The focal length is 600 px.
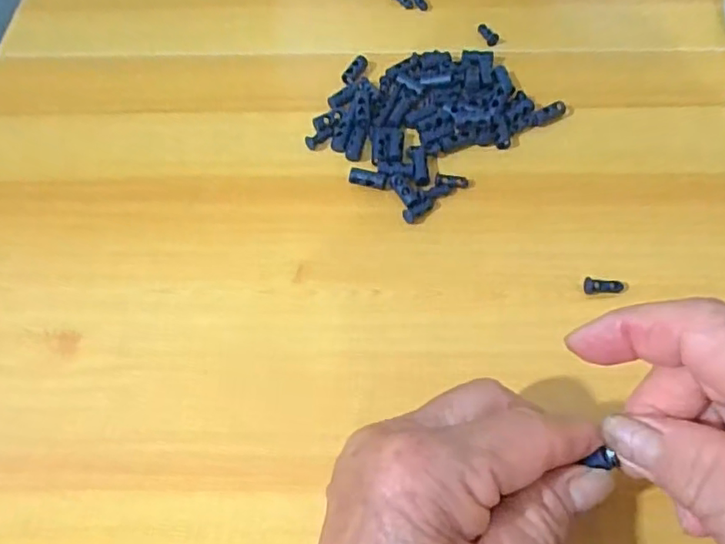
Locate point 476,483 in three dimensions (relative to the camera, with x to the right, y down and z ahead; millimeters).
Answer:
(31, 57, 163)

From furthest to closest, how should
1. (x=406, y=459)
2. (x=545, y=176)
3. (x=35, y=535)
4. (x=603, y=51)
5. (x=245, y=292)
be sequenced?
1. (x=603, y=51)
2. (x=545, y=176)
3. (x=245, y=292)
4. (x=35, y=535)
5. (x=406, y=459)

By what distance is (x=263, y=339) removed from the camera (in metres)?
0.259

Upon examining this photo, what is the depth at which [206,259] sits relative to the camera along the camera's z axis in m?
0.286

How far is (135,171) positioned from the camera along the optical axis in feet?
1.029

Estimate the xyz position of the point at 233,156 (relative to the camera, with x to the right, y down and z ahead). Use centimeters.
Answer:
(-6.7, -6.0, 31.2)

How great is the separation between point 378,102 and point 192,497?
0.688 ft

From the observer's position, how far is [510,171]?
30.6 cm

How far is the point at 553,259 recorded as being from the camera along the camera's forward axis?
27.8 cm

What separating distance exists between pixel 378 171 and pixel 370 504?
17.7 centimetres

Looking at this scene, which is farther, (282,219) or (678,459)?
(282,219)

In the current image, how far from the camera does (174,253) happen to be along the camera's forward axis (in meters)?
0.289

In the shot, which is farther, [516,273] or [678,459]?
[516,273]

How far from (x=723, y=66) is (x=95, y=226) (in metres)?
0.349

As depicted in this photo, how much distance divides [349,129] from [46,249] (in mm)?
160

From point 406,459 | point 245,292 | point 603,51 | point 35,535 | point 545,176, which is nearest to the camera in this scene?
point 406,459

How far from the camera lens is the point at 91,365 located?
25.7cm

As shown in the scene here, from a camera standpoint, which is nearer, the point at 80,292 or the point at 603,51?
the point at 80,292

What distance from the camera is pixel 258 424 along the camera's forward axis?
24.0 cm

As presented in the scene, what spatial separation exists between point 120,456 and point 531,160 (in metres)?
0.234

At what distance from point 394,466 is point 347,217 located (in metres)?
0.153

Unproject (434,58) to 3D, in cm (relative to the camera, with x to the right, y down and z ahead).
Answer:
(4.0, -12.0, 33.8)

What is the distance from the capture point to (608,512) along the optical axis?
0.717 ft
